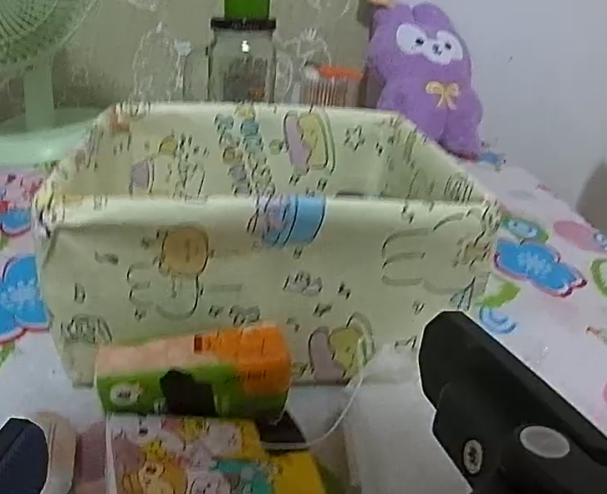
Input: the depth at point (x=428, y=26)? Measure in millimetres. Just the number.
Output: 605
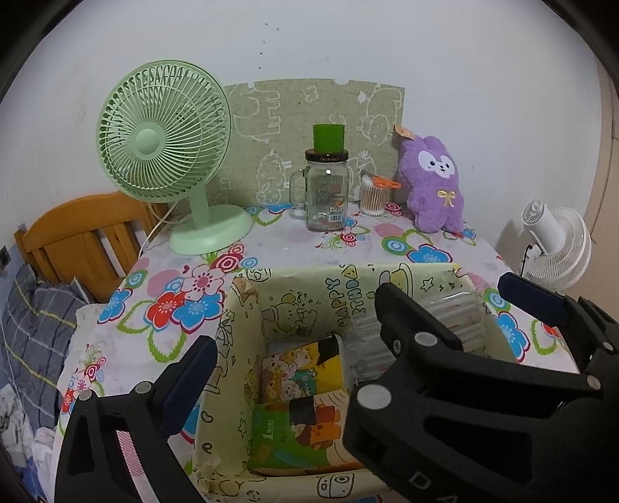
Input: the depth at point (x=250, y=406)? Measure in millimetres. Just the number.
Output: 140
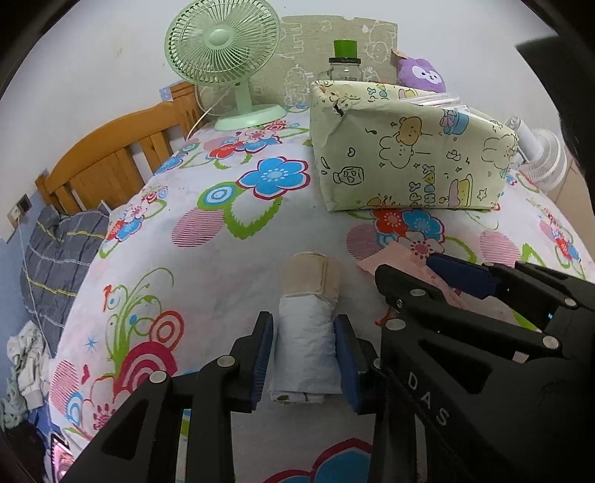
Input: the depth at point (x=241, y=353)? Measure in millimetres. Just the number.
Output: 84
